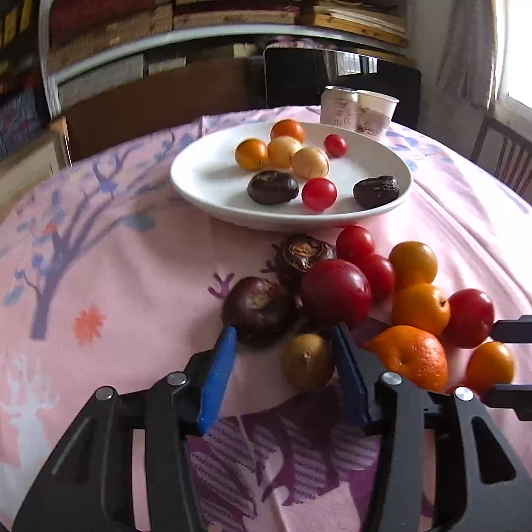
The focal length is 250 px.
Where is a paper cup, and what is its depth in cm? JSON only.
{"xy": [376, 108], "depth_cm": 33.2}
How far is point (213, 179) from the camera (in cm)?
25.5
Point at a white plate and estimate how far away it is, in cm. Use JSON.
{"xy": [206, 174], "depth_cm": 25.8}
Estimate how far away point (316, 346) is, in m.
0.110
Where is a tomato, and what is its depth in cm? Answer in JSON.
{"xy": [353, 241], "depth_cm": 16.7}
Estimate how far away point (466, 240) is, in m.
0.207
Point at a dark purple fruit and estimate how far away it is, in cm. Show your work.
Location: (258, 307)
Endpoints: (232, 287), (282, 335)
Span in pixels = sqrt((282 - 232)^2 + (335 - 287)^2) = 69 px
Real span ≈ 3.8 cm
Depth = focal length * real span / span in pixels = 250 * 3.8 / 69 = 13.8 cm
